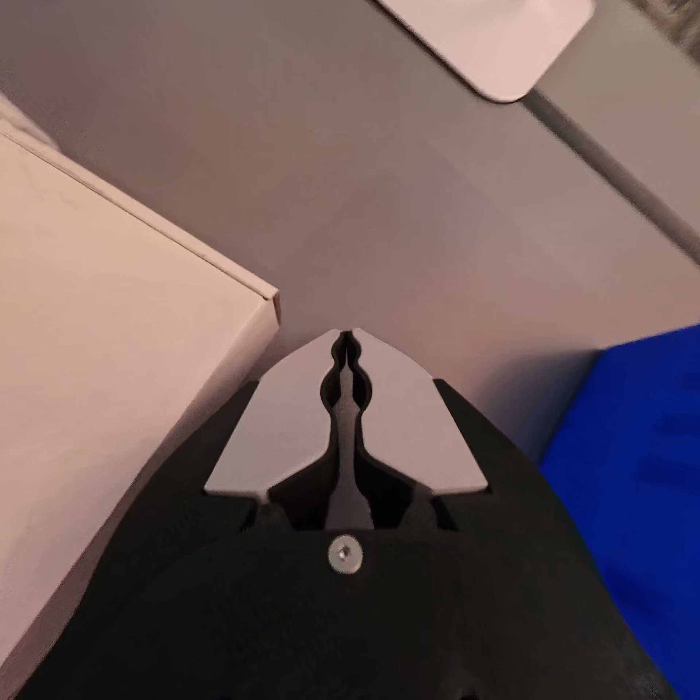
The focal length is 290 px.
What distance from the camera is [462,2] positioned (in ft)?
0.70

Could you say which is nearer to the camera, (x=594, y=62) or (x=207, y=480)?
(x=207, y=480)

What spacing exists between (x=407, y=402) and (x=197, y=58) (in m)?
0.23

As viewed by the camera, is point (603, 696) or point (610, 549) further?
point (610, 549)

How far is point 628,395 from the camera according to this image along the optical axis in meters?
0.15

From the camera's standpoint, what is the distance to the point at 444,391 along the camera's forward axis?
0.301 ft

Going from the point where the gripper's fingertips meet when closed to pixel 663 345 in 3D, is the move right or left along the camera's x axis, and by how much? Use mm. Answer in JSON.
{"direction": "right", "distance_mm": 166}

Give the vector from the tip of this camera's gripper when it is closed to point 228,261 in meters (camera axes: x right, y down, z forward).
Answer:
(-0.041, -0.024, -0.043)

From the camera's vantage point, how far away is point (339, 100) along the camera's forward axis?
0.18m

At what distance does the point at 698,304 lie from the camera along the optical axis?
8.61 inches

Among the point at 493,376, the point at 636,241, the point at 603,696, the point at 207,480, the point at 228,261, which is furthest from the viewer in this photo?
the point at 636,241

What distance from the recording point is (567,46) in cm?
23.4

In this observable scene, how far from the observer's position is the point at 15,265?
8.8 centimetres

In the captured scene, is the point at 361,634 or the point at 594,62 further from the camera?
the point at 594,62

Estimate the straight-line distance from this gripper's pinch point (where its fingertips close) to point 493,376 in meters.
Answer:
0.10

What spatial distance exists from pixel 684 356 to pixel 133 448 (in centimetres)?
23.0

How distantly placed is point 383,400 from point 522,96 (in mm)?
259

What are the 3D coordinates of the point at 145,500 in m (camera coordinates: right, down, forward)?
(-0.043, 0.032, 0.062)

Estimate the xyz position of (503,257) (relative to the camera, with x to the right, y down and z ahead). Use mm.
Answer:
(100, -60, 191)

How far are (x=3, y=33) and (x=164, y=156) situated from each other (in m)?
0.10

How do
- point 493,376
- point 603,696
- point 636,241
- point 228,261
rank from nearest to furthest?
point 603,696, point 228,261, point 493,376, point 636,241

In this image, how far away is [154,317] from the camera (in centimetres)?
9.4

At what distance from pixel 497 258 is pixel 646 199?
0.15m

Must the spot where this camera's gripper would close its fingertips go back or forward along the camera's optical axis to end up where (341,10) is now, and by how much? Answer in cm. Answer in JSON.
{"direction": "forward", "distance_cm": 5.0}

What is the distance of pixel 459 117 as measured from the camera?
0.20 m

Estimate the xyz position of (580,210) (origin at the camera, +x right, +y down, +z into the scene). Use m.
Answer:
(0.165, -0.099, 0.210)
